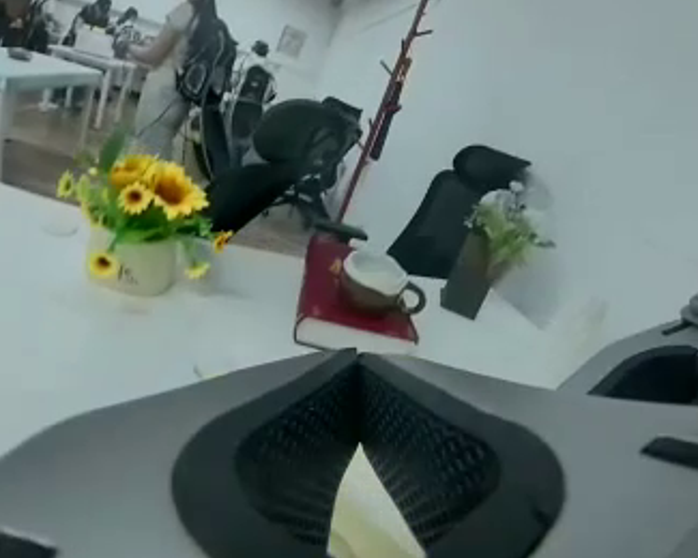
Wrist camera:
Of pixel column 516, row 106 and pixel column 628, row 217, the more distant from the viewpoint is pixel column 516, row 106.
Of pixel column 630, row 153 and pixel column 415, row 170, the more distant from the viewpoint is pixel column 415, row 170.
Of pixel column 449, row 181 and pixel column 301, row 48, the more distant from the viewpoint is pixel column 301, row 48.
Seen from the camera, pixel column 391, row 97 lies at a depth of 1.3 m.
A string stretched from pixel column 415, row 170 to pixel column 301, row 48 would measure 4.2 m.
